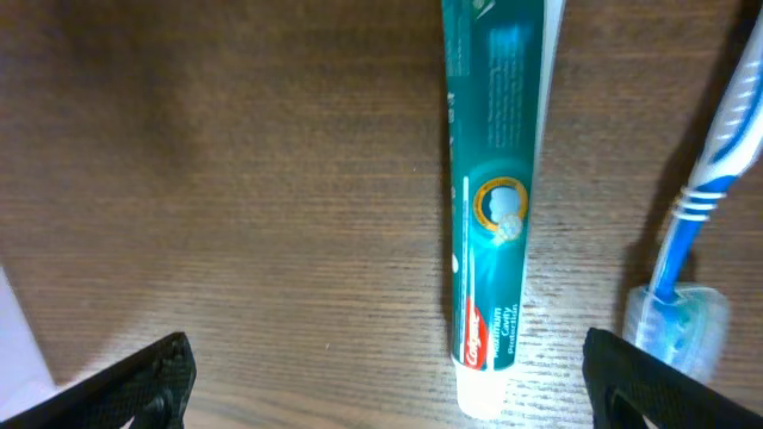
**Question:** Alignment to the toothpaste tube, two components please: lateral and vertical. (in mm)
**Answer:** I'd say 31 millimetres right and 72 millimetres up.

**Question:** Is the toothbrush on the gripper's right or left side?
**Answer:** Confirmed: right.

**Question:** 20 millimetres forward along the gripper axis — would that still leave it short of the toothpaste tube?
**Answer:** yes

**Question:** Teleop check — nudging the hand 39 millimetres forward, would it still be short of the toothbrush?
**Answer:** no

